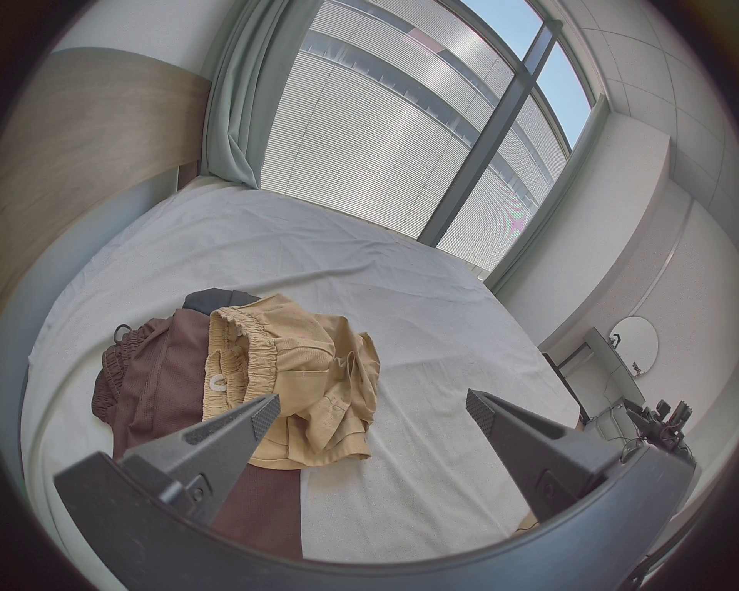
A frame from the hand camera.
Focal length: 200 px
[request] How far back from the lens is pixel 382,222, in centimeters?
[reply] 136.8
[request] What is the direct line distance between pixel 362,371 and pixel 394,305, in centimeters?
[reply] 33.8
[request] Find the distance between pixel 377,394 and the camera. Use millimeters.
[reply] 361
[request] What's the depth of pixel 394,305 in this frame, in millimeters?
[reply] 620
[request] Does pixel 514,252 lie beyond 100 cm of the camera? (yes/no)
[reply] yes
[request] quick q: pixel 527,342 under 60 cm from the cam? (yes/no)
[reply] no
